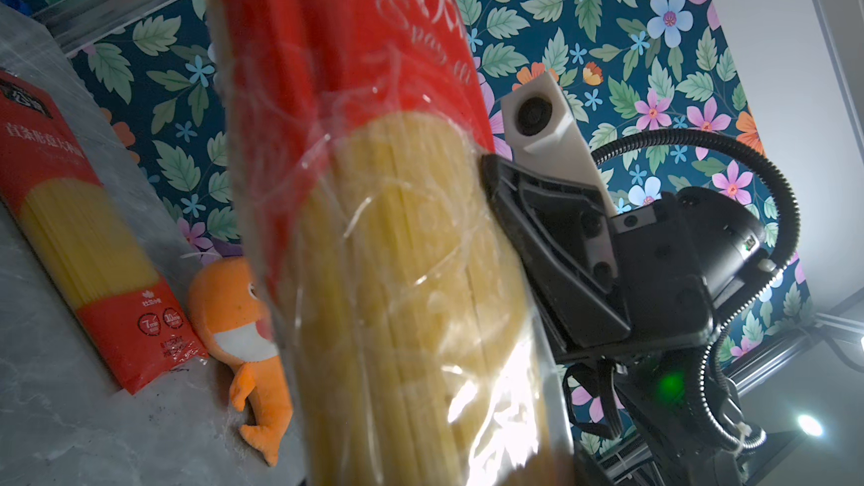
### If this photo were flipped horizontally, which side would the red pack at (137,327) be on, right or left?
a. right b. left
a. right

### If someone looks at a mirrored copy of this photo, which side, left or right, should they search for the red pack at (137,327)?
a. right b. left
a. right

